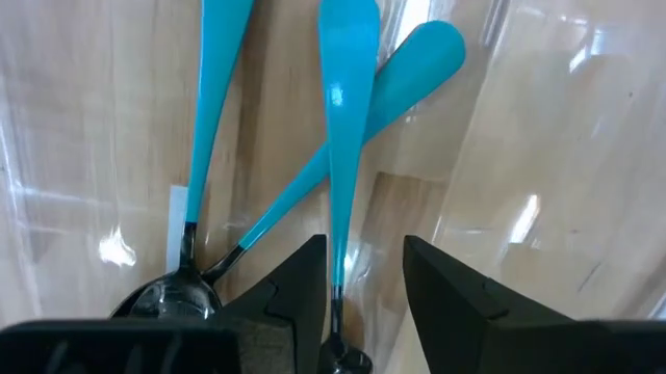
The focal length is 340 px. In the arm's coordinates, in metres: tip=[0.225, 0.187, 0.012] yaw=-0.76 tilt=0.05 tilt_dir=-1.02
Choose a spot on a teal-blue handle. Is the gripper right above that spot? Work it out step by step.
Teal-blue handle: at (219, 21)
Going straight down, the gripper lands at: (360, 221)
Offset right in the picture ≈ -0.042 m
Offset up in the picture ≈ 0.068 m
Picture right, in the arm's axes = (cos(yaw), sin(yaw)) = (cos(-0.76), sin(-0.76)) = (0.725, -0.689)
Picture up, in the arm's axes = (-sin(yaw), cos(yaw)) = (0.689, 0.725)
Move = offset right × picture right + offset up × picture up = -0.042 × (0.725, -0.689) + 0.068 × (0.689, 0.725) = (0.016, 0.078) m
New position = tip + move = (0.225, 0.187) + (0.016, 0.078) = (0.241, 0.265) m
Distance to move = √(0.016² + 0.078²) = 0.080 m
Lined up (within 0.02 m)? 0.080 ≥ 0.02, so no
